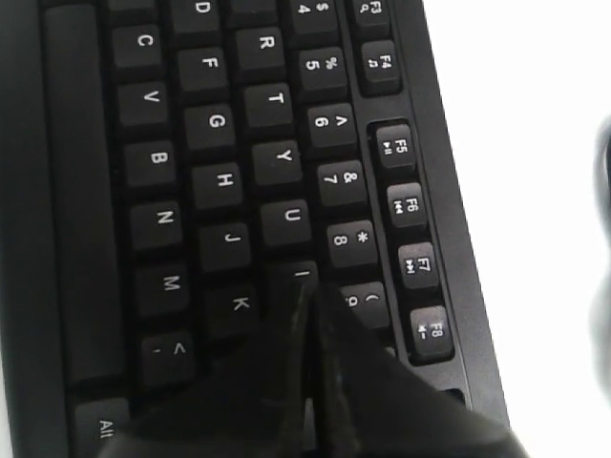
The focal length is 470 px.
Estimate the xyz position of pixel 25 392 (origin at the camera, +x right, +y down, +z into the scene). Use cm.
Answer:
(-7.8, 5.1, 13.2)

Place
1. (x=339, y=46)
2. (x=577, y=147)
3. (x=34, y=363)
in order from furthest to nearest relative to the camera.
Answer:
(x=577, y=147), (x=339, y=46), (x=34, y=363)

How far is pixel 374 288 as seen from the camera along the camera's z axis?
0.457 feet

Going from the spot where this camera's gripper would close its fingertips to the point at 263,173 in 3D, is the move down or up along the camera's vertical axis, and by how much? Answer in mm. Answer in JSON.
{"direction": "up", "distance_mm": 45}

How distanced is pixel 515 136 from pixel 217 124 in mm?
108

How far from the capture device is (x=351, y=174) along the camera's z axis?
0.144 meters

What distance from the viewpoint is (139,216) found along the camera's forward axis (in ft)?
0.451

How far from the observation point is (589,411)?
0.163 metres

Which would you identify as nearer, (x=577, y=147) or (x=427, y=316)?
(x=427, y=316)

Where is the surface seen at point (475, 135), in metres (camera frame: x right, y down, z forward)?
(0.062, -0.027, 0.172)

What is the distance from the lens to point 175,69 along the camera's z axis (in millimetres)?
147

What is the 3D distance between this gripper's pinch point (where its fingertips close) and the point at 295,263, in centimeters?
2.6

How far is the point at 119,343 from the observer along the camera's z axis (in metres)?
0.132

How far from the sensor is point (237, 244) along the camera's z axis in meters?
0.139

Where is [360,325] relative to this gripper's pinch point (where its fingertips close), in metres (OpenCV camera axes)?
(0.009, -0.011, -0.029)

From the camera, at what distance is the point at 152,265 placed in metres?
0.136

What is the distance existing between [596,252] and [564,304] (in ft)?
0.075

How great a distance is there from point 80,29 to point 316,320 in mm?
117

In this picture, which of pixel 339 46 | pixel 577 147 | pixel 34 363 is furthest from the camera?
pixel 577 147

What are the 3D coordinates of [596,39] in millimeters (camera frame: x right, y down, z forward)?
(113, -66, 184)

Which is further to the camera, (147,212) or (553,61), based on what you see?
(553,61)

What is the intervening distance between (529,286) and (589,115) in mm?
70

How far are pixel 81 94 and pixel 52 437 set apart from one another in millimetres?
98

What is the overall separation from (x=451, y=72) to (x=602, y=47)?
63 millimetres

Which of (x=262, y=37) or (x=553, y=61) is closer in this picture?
(x=262, y=37)

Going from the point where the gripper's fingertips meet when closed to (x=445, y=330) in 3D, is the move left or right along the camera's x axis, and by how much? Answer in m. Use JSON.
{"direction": "right", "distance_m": 0.040}

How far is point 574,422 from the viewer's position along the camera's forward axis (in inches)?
6.36
